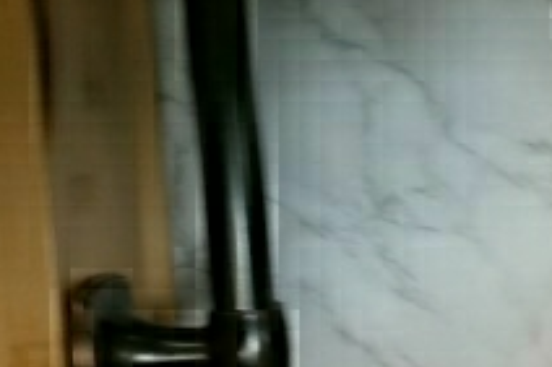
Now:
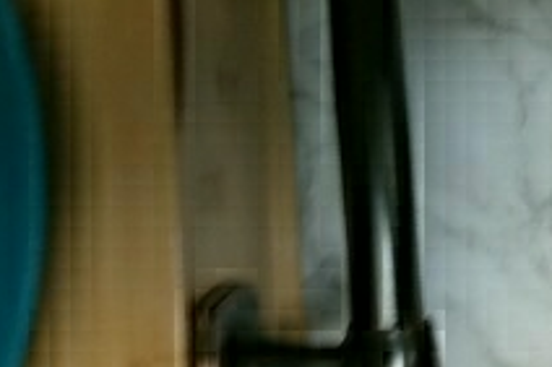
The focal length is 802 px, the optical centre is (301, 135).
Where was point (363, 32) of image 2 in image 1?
[222, 52]
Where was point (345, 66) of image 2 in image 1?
[206, 81]
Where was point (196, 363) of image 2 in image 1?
[69, 347]
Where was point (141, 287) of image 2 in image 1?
[19, 281]
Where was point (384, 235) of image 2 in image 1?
[239, 230]
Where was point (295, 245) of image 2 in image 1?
[163, 242]
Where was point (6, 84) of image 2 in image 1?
out of view
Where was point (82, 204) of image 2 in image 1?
out of view
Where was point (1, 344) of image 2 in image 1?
out of view
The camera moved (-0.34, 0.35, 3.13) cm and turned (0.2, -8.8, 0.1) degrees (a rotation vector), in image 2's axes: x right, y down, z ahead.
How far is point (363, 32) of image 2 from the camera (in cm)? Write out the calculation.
In image 1: (222, 52)
Lens distortion: small
Corrected for the turn = (222, 52) rotated by (-0.2, 8.8, -0.1) degrees = (345, 55)
Parallax in y = 55 − 32 = 23 px
Pixels from centre = 55 − 135 = -80 px
Depth = (focal length × move down − pixels from centre × move ahead) / parallax = (802 × 0.35 − (-80) × 3.13) / 23 = (280.7 − (-250.4)) / 23 = 531.1 / 23 = 23.1 cm
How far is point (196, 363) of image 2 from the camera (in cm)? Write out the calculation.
In image 1: (69, 347)
Lens distortion: small
Corrected for the turn = (69, 347) rotated by (-0.2, 8.8, -0.1) degrees = (198, 344)
Parallax in y = 344 − 363 = -19 px
Pixels from centre = 344 − 135 = 209 px
Depth = (focal length × move down − pixels from centre × move ahead) / parallax = (802 × 0.35 − 209 × 3.13) / (-19) = (280.7 − 654.17) / (-19) = -373.47 / (-19) = 19.7 cm
